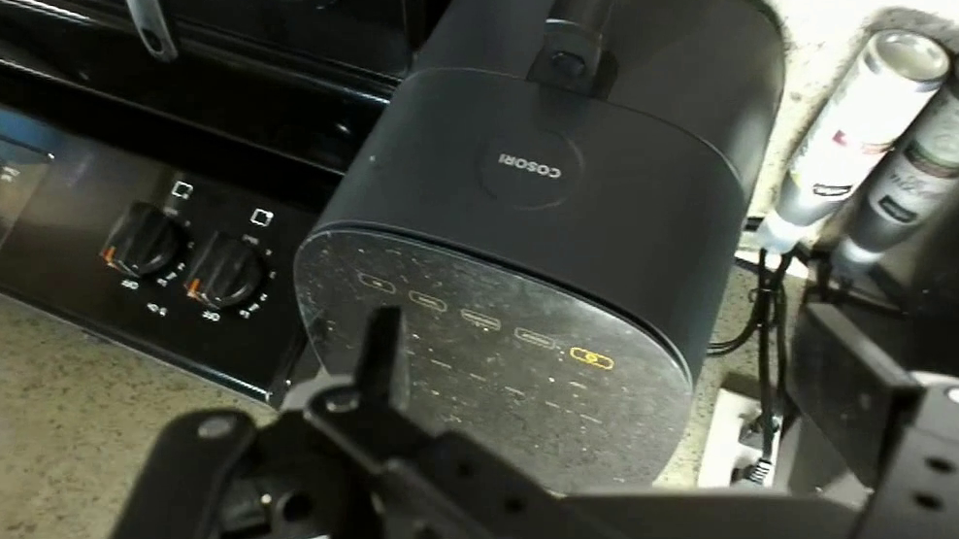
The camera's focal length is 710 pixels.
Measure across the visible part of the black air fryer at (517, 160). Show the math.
Actual span ≈ 23.2 cm
Edge pixels: (397, 92), (726, 278)
Apparent span = √((726 − 397)² + (278 − 92)²) = 378 px
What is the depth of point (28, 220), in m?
0.568
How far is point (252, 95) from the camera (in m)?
0.655
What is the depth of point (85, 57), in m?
0.750
